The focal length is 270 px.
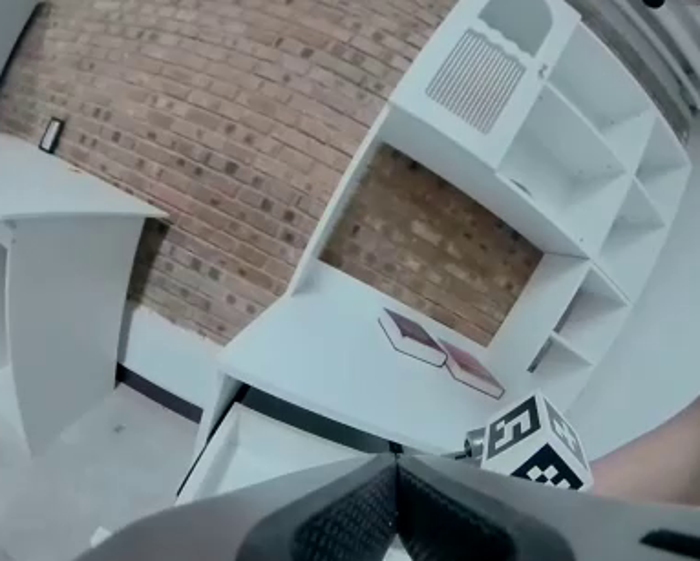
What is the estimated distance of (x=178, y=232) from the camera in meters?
0.947

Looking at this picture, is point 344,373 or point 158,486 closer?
point 344,373

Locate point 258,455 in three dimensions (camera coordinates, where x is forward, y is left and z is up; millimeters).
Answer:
(424, 170, -300)

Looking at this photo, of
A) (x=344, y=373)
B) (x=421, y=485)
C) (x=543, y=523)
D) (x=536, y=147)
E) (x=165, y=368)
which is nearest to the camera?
(x=543, y=523)

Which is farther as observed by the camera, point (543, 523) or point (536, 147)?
point (536, 147)

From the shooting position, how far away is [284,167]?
35.95 inches

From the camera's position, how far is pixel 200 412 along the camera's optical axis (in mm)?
1002

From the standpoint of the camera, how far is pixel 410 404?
0.434 meters

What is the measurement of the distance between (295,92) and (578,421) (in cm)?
170.7

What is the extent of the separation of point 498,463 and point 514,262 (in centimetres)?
96.9

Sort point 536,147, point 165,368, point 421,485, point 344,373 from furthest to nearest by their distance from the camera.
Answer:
point 165,368, point 536,147, point 344,373, point 421,485

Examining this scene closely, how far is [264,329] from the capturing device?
450 millimetres

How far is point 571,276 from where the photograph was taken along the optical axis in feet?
2.245

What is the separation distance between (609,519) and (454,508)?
44 mm

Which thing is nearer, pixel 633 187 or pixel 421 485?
pixel 421 485

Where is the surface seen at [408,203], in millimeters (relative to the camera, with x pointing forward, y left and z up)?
(919, -192, 264)

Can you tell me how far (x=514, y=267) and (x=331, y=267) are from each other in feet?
2.246

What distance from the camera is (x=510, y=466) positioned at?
14.2 centimetres

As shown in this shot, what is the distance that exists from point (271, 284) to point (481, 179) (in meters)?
0.748

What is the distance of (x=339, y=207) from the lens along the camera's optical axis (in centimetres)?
72.3

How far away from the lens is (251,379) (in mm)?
321

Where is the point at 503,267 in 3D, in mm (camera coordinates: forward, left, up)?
(948, -575, 61)

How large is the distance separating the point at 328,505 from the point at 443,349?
739 mm
